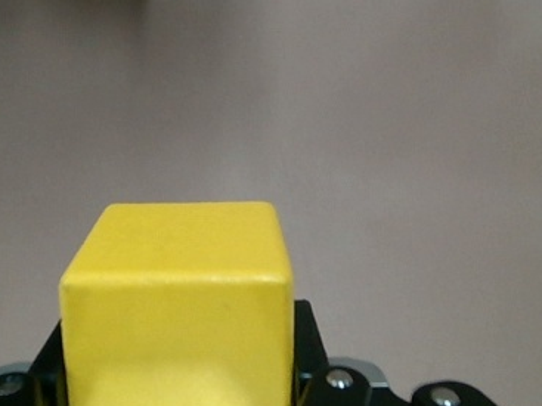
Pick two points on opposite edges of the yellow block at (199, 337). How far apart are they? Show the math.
Actual span ≈ 5.0 cm
Endpoints: (64, 337), (291, 337)
Span in the image = 291 − 64 = 227 px
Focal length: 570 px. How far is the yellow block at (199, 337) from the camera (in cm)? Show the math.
Depth = focal length × actual span ÷ span in the image = 570 × 5.0 ÷ 227 = 12.6 cm
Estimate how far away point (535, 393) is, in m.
0.42
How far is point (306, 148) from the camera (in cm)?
41.9
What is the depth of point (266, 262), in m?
0.13
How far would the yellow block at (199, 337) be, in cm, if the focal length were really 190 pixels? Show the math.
Depth = focal length × actual span ÷ span in the image = 190 × 5.0 ÷ 227 = 4.2 cm
